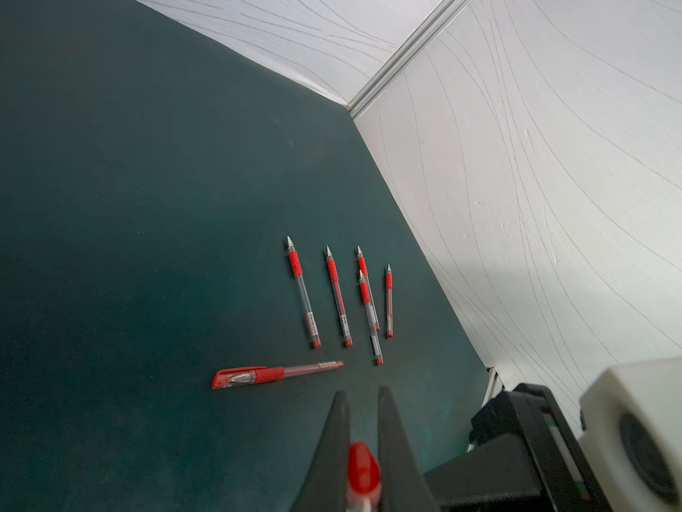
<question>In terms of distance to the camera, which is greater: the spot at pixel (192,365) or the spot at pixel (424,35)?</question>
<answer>The spot at pixel (424,35)</answer>
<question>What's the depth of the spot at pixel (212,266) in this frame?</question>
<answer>About 290 mm</answer>
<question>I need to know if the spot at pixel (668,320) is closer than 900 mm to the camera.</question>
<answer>Yes</answer>
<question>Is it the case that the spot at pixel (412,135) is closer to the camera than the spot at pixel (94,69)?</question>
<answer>No</answer>
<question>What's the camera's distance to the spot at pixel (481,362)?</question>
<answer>About 624 mm</answer>
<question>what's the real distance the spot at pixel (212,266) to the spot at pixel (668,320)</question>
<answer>About 734 mm</answer>
